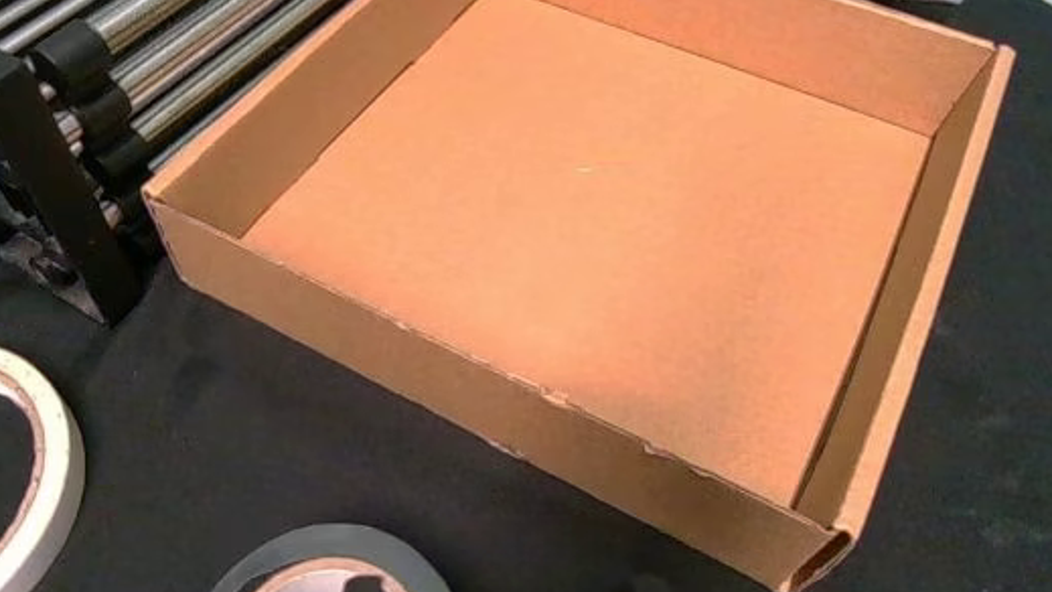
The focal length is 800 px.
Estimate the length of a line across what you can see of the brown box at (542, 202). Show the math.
Real size ≈ 20.2 cm
Edges: (237, 101), (927, 331)
Size in the image = sqrt((927 - 237)^2 + (331 - 101)^2) = 727 px
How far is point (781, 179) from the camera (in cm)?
27.9
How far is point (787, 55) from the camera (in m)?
0.299
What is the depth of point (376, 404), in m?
0.227
